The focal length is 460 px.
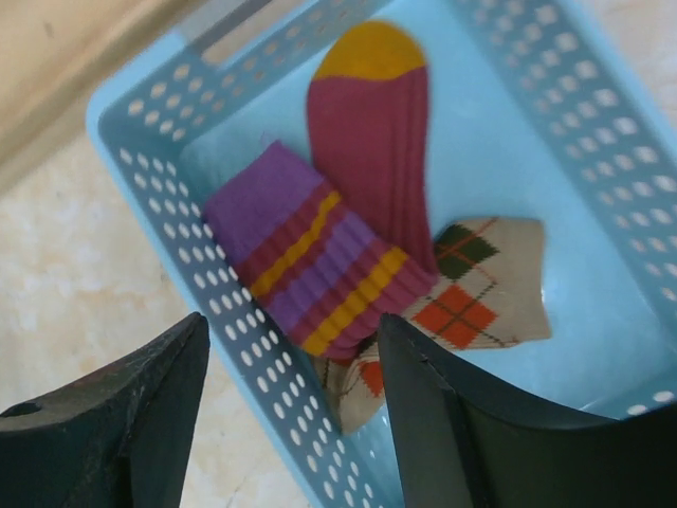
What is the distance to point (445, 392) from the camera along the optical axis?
0.085m

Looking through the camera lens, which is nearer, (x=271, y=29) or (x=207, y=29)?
(x=207, y=29)

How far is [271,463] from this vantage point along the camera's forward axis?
0.293 metres

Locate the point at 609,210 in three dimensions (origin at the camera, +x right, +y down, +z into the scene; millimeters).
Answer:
(149, -24, 262)

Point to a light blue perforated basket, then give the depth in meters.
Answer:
(613,159), 0.232 meters

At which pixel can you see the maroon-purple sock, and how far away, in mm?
[368,180], 272 mm

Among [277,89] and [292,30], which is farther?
[277,89]

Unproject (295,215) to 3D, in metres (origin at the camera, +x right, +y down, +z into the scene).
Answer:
(-0.025, -0.022, 0.266)

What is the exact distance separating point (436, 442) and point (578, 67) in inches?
7.72

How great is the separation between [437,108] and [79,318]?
27.3 cm

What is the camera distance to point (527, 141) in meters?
0.276

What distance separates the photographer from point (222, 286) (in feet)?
0.799

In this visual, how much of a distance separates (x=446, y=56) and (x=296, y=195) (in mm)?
123

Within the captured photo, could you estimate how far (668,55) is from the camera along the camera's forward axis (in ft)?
0.879

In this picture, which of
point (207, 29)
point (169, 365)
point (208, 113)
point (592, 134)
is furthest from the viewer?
point (208, 113)

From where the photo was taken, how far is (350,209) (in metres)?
0.250

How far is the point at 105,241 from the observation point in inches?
11.81

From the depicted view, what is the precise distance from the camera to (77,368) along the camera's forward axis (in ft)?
0.996

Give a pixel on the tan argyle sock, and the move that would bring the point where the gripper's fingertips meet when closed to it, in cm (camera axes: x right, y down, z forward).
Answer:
[494,277], offset (10.3, -0.8, 12.1)

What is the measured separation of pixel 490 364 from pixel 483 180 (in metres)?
0.110
